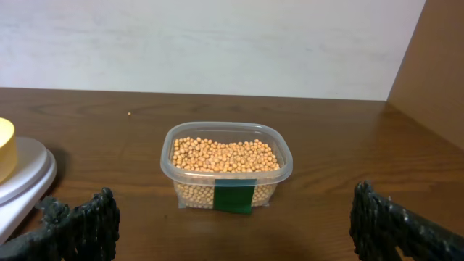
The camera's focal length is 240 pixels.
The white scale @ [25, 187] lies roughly 11.5 inches from the fingertips.
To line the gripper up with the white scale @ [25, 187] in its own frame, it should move 9.3 inches to the left and 3.9 inches down.
